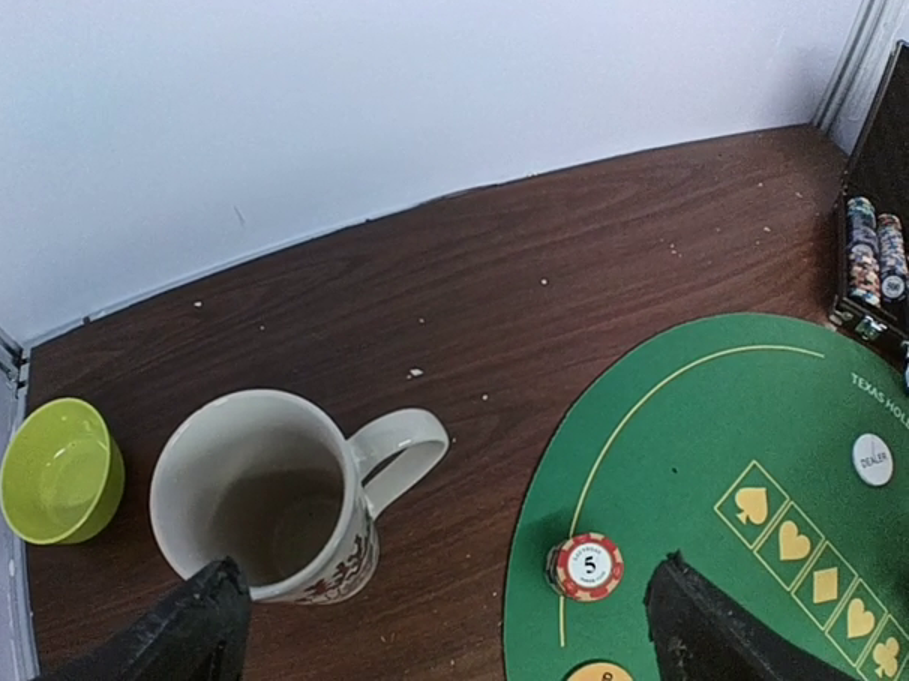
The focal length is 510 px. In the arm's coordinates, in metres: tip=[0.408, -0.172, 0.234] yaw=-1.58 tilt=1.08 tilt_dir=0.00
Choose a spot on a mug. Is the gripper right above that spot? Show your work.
Mug: pixel (260, 482)
Going straight down, the gripper lands at: (457, 639)
Offset right in the image ≈ -0.113 m
Offset up in the image ≈ 0.081 m
Image right, in the arm's axes = (cos(yaw), sin(yaw)) = (cos(-1.58), sin(-1.58)) = (-0.009, -1.000)
Image up, in the arm's axes = (-sin(yaw), cos(yaw)) = (1.000, -0.009)
Move = offset right × image right + offset up × image up = -0.113 × (-0.009, -1.000) + 0.081 × (1.000, -0.009) = (0.082, 0.112) m
New position = tip + move = (0.408, -0.172) + (0.082, 0.112) = (0.490, -0.060) m
Length of the move = √(0.082² + 0.112²) = 0.139 m
Lined up (within 0.02 m)? 0.139 ≥ 0.02, so no
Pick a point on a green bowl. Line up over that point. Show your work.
Green bowl: pixel (60, 474)
Going straight down, the gripper lands at: (457, 639)
Offset right in the image ≈ -0.316 m
Offset up in the image ≈ 0.085 m
Image right, in the arm's axes = (cos(yaw), sin(yaw)) = (cos(-1.58), sin(-1.58)) = (-0.009, -1.000)
Image up, in the arm's axes = (-sin(yaw), cos(yaw)) = (1.000, -0.009)
Move = offset right × image right + offset up × image up = -0.316 × (-0.009, -1.000) + 0.085 × (1.000, -0.009) = (0.088, 0.315) m
New position = tip + move = (0.408, -0.172) + (0.088, 0.315) = (0.496, 0.143) m
Length of the move = √(0.088² + 0.315²) = 0.327 m
Already lined up (within 0.02 m)? 0.327 ≥ 0.02, so no
